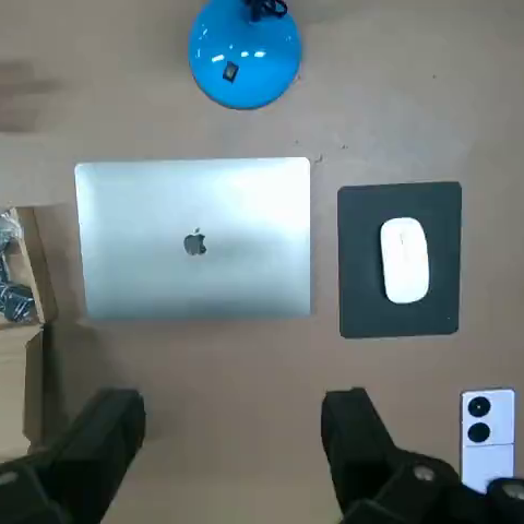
Where in the image can you see a blue lamp?

[245, 45]

How long is it, the white mouse? [inches]

4.5 inches

Give a pixel on the laptop, and its distance along the optical axis in inches.

[194, 241], 22.1 inches

What's the range from the camera to the phone? [inches]

23.7 inches

